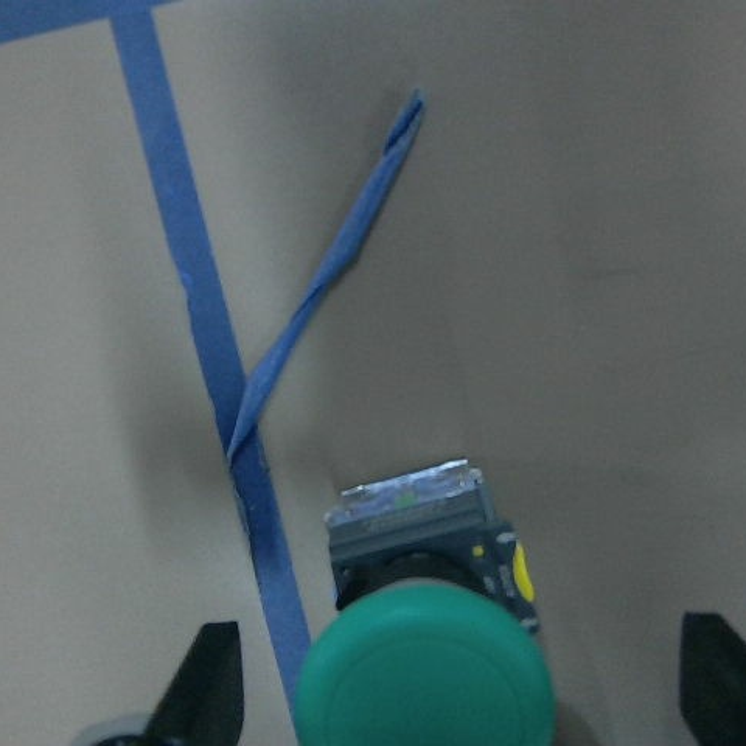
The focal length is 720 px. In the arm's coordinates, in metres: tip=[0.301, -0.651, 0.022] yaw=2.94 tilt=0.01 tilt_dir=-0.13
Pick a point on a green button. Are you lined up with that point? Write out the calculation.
Green button: at (420, 664)
Where the gripper would land: (449, 592)
Error right in the image ≈ -0.008 m
Error up in the image ≈ 0.023 m (measured in the arm's xy plane; from this camera angle, the point appears below the landing spot)
Image right, in the arm's axes = (cos(yaw), sin(yaw)) = (cos(2.94), sin(2.94)) = (-0.980, 0.200)
Image up, in the arm's axes = (-sin(yaw), cos(yaw)) = (-0.200, -0.980)
Move = error right × image right + error up × image up = -0.008 × (-0.980, 0.200) + 0.023 × (-0.200, -0.980) = (0.003, -0.024) m
Goal = tip + move = (0.301, -0.651) + (0.003, -0.024) = (0.304, -0.675) m
Distance to move = √(0.003² + (-0.024)²) = 0.024 m
Lined up (within 0.02 m)? 0.024 ≥ 0.02, so no
